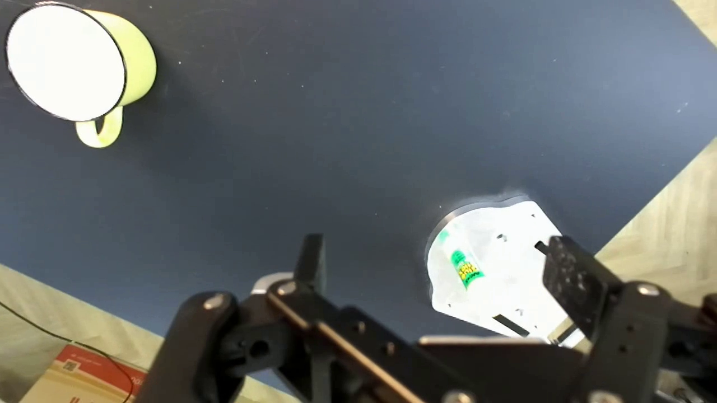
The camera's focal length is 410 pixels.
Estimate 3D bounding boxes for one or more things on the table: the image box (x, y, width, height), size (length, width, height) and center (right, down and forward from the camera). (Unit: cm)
1. yellow enamel mug: [5, 2, 151, 146], [10.6, 9.7, 8.8], [-24.2, -12.6, 38.9] cm

